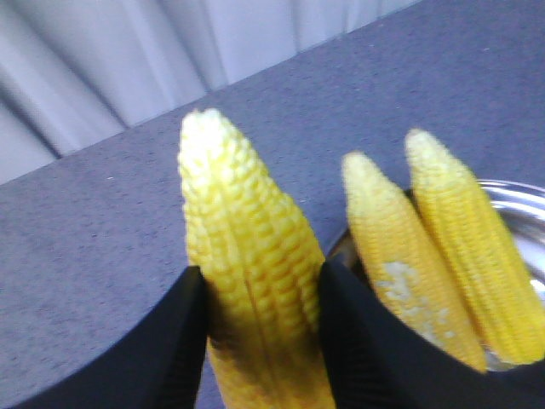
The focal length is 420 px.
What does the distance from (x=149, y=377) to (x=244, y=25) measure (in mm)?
474

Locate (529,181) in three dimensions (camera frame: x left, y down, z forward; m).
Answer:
(-0.267, -0.005, 0.429)

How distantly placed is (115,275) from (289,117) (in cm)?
26.7

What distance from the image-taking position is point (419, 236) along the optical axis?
10.40 inches

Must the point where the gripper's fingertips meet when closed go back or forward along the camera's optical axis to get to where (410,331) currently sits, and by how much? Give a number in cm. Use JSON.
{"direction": "back", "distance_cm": 3.7}

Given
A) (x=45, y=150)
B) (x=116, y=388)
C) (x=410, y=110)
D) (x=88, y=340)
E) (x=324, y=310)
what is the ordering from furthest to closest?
(x=45, y=150), (x=410, y=110), (x=88, y=340), (x=324, y=310), (x=116, y=388)

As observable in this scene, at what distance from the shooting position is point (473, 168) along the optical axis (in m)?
0.45

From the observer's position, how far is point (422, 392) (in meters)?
0.06

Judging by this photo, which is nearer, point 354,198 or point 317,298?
point 317,298

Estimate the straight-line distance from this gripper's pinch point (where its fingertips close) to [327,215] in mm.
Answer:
330

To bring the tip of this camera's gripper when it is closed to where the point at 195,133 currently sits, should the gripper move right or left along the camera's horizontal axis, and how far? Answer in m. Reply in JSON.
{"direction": "left", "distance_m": 0.018}

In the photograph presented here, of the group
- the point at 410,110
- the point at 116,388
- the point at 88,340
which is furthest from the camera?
the point at 410,110

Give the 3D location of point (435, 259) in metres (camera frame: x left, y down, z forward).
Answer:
(-0.109, 0.046, 0.269)

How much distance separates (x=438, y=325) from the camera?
0.27m

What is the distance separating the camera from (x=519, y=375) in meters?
0.30

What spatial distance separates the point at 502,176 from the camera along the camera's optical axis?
0.44 meters

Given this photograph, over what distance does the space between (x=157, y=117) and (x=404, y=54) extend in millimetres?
324

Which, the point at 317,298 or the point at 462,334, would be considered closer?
the point at 317,298

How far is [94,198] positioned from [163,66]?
0.569 ft

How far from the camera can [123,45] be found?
1.498 feet

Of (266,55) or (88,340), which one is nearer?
(88,340)

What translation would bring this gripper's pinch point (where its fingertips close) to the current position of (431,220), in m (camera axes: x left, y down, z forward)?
(-0.104, -0.009, 0.142)

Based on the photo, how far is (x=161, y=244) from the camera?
45.7 centimetres

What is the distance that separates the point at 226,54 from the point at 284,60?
8.8 cm

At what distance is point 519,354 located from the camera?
0.885 ft

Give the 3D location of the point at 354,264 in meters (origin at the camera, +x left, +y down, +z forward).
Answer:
(-0.058, 0.049, 0.267)

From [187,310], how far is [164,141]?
0.46 meters
